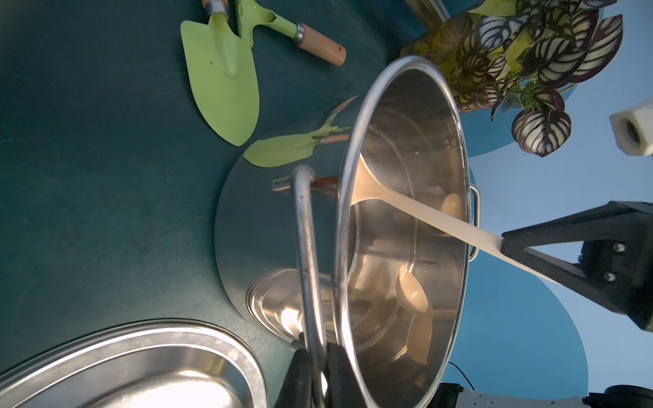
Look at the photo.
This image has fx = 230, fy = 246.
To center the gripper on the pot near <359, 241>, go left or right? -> right
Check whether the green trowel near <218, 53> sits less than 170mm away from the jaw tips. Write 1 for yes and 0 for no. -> 0
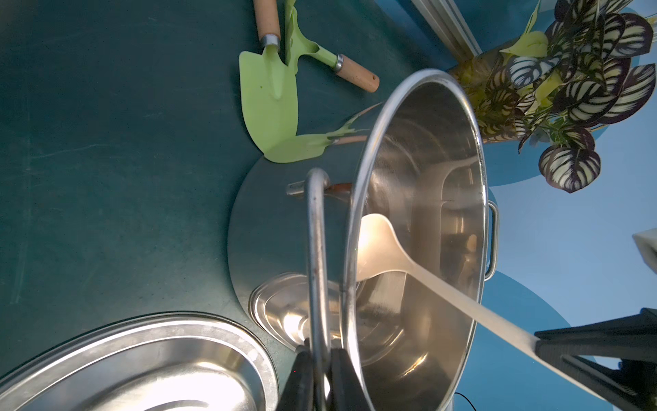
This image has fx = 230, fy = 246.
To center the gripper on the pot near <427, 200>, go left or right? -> right
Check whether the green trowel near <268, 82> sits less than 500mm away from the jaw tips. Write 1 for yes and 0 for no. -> 1
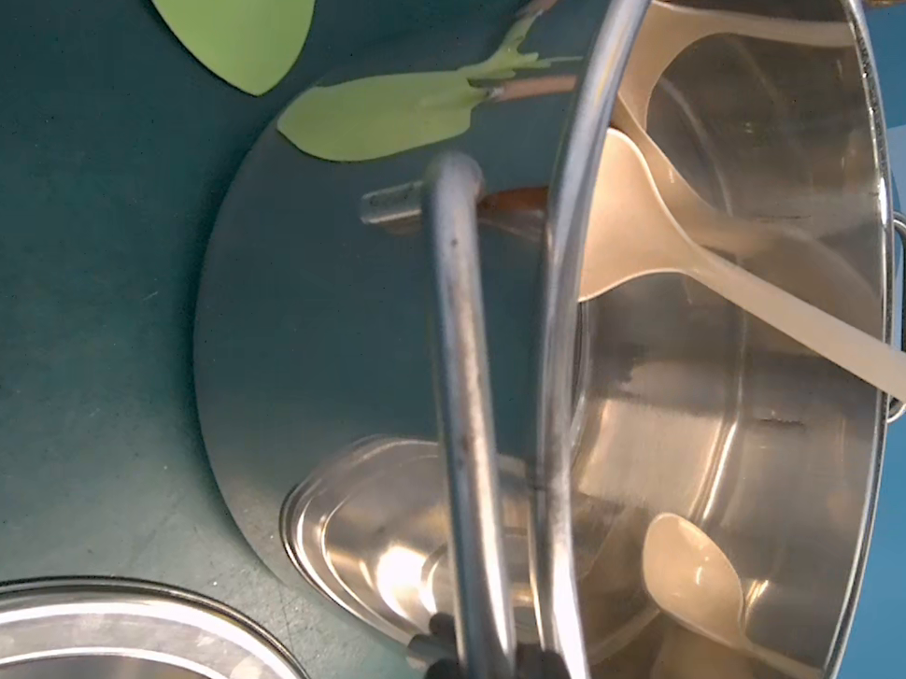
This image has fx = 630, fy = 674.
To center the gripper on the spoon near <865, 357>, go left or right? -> right
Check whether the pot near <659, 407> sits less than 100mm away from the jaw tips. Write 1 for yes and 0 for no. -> 0
